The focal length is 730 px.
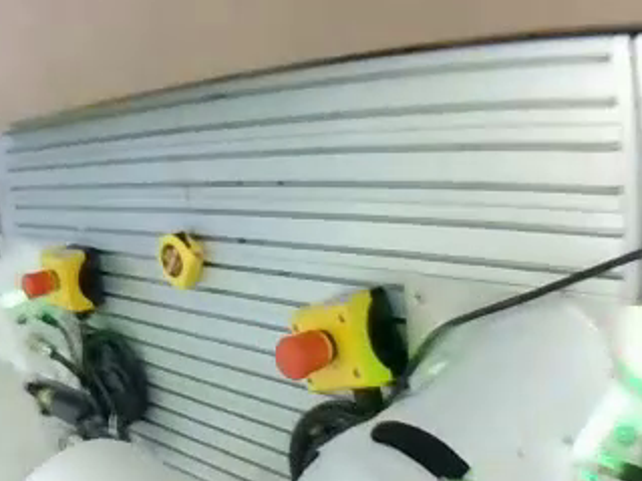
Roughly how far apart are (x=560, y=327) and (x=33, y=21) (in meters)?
0.565

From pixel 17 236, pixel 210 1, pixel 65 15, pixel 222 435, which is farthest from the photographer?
pixel 17 236

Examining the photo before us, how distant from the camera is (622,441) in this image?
0.479 meters

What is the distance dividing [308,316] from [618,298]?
266mm

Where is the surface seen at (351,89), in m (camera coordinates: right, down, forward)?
(0.027, -0.129, 0.620)

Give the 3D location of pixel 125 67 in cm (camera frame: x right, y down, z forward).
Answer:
(-16.2, -14.9, 59.3)

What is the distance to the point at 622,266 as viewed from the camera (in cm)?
49.4

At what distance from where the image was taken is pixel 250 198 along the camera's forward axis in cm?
73.9

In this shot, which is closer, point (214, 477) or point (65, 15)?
point (65, 15)

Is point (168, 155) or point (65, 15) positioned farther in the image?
point (168, 155)

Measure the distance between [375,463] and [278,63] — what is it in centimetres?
26.6

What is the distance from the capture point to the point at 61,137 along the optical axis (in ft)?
3.157

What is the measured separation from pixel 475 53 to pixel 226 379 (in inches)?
19.26

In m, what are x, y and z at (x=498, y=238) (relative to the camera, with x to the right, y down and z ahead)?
(0.138, -0.003, 0.561)

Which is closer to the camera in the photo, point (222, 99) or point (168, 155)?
point (222, 99)

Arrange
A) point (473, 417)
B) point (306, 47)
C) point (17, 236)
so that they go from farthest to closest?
point (17, 236) → point (306, 47) → point (473, 417)

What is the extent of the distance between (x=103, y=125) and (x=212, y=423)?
1.305 ft

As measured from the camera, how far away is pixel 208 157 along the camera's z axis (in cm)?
76.5

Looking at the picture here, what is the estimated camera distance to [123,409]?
0.959 meters

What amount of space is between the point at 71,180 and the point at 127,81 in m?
0.416

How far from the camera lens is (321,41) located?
0.455 m

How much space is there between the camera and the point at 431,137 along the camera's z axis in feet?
1.903

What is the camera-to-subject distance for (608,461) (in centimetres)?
47.3
